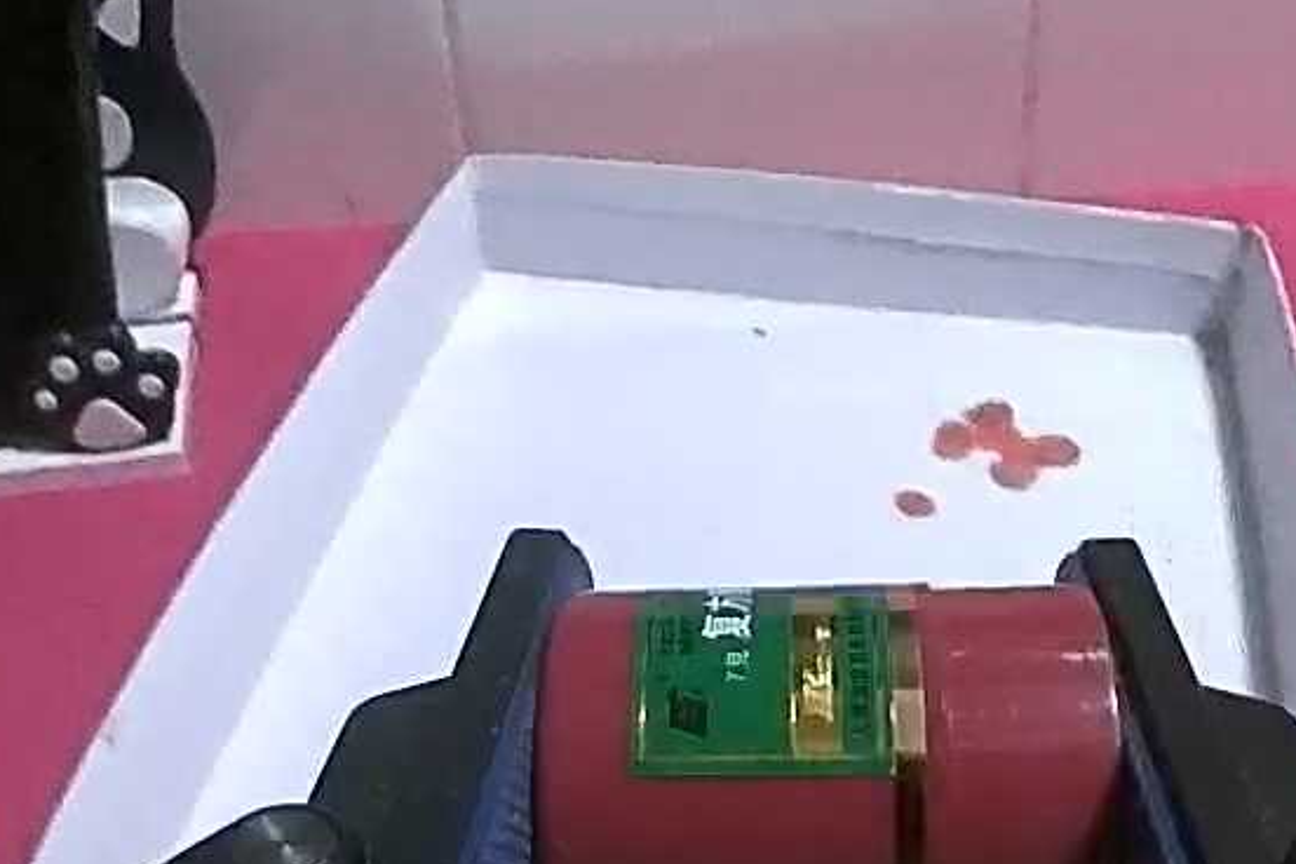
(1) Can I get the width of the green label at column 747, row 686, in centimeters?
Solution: 1.7 cm
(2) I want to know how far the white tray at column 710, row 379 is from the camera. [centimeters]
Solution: 41.9 cm
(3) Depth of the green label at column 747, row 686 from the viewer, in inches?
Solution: 3.8 in
